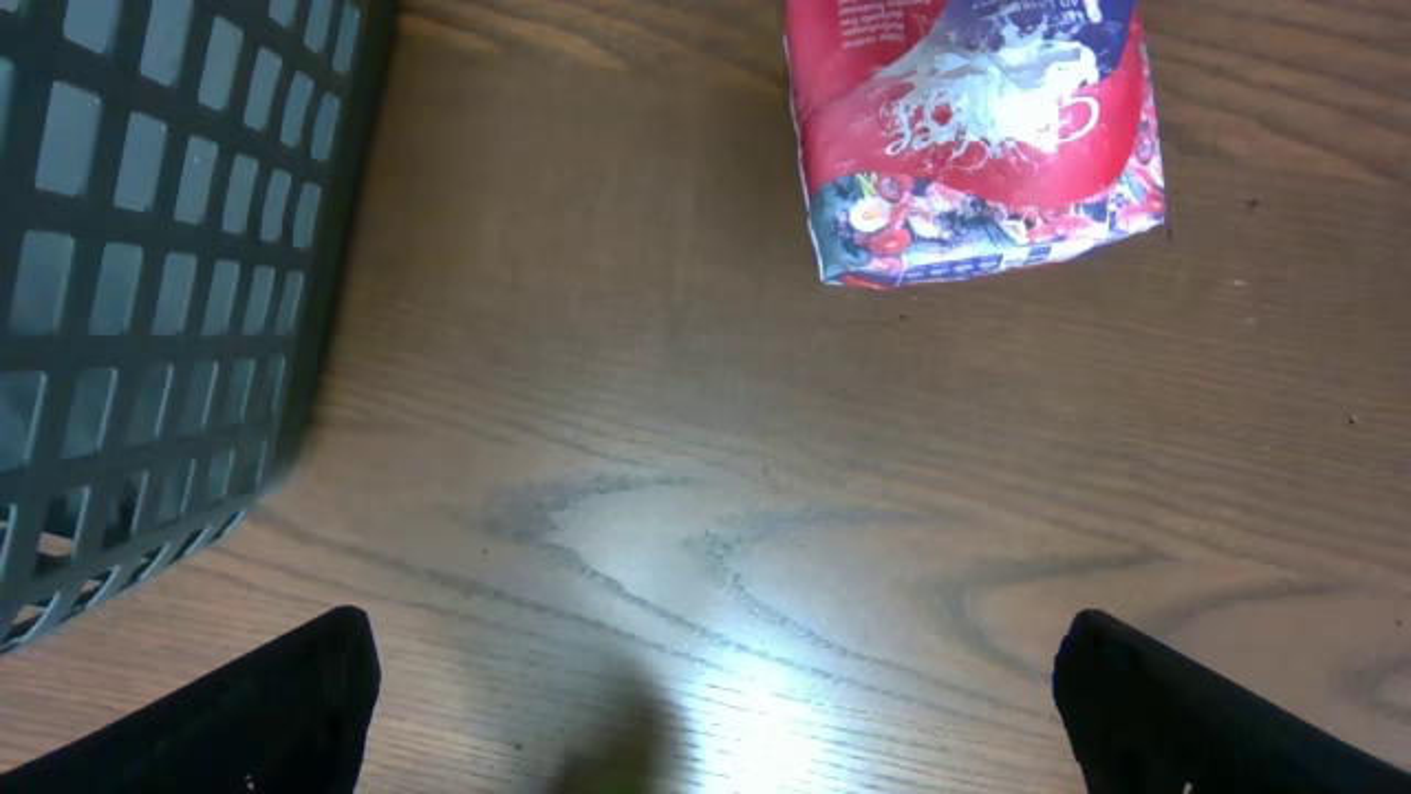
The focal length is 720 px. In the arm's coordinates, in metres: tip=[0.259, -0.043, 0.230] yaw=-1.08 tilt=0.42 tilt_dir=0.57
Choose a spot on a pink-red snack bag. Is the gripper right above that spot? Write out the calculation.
Pink-red snack bag: at (977, 106)
Spot straight below the gripper: (724, 451)
Error right in the picture ≈ 0.092 m
Error up in the picture ≈ 0.136 m
Picture right, in the arm's axes = (cos(yaw), sin(yaw)) = (cos(-1.08), sin(-1.08)) = (0.471, -0.882)
Picture up, in the arm's axes = (-sin(yaw), cos(yaw)) = (0.882, 0.471)
Move = error right × picture right + error up × picture up = 0.092 × (0.471, -0.882) + 0.136 × (0.882, 0.471) = (0.163, -0.017) m
Goal = tip + move = (0.259, -0.043) + (0.163, -0.017) = (0.422, -0.060) m
Length of the move = √(0.163² + (-0.017)²) = 0.164 m
Lined up (within 0.02 m)? 0.164 ≥ 0.02, so no
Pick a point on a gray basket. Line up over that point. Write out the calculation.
Gray basket: at (188, 106)
Spot straight below the gripper: (724, 451)
Error right in the picture ≈ -0.160 m
Error up in the picture ≈ 0.114 m
Picture right, in the arm's axes = (cos(yaw), sin(yaw)) = (cos(-1.08), sin(-1.08)) = (0.471, -0.882)
Picture up, in the arm's axes = (-sin(yaw), cos(yaw)) = (0.882, 0.471)
Move = error right × picture right + error up × picture up = -0.160 × (0.471, -0.882) + 0.114 × (0.882, 0.471) = (0.025, 0.195) m
Goal = tip + move = (0.259, -0.043) + (0.025, 0.195) = (0.284, 0.152) m
Length of the move = √(0.025² + 0.195²) = 0.197 m
Lined up already (within 0.02 m)? 0.197 ≥ 0.02, so no
